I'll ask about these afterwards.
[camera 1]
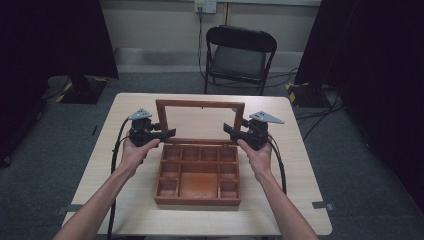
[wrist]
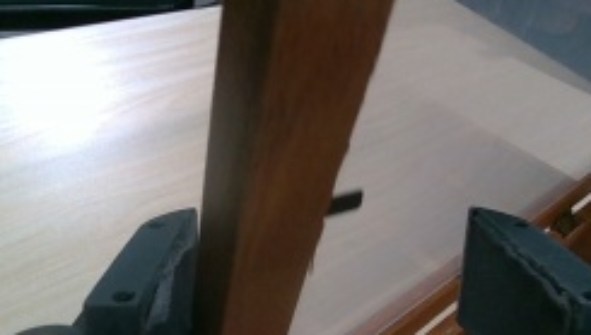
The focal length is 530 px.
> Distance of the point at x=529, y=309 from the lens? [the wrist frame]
75 mm
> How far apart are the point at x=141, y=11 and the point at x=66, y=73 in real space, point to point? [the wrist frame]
690 mm
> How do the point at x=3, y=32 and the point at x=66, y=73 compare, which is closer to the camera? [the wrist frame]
The point at x=66, y=73
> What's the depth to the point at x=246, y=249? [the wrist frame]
70 mm
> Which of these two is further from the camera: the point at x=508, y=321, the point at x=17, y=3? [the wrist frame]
The point at x=17, y=3
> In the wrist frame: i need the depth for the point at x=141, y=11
980 mm
